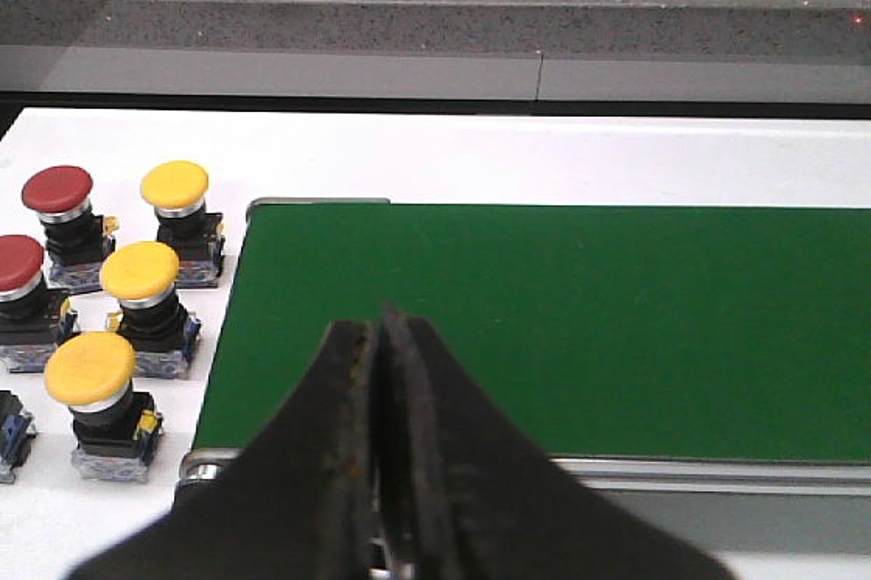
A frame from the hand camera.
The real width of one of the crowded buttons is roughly 3.7 centimetres.
